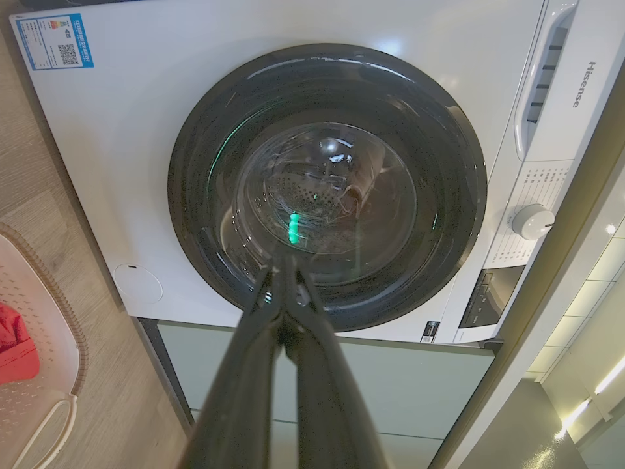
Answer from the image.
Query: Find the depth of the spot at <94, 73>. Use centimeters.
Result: Estimated at 42.7 cm.
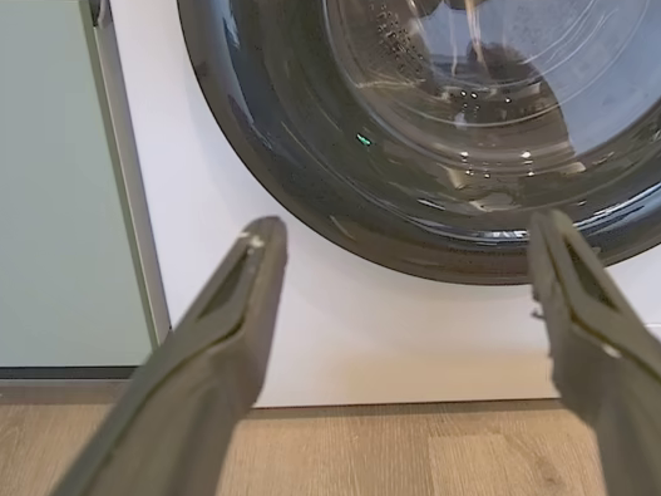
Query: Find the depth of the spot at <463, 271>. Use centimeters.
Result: Estimated at 53.7 cm.
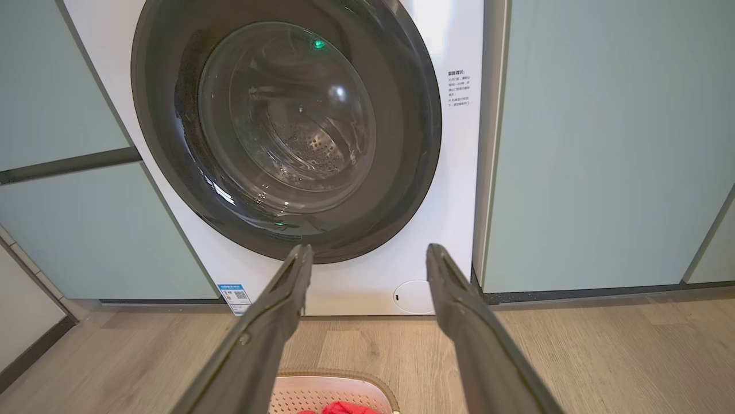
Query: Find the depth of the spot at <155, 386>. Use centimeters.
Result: Estimated at 63.8 cm.
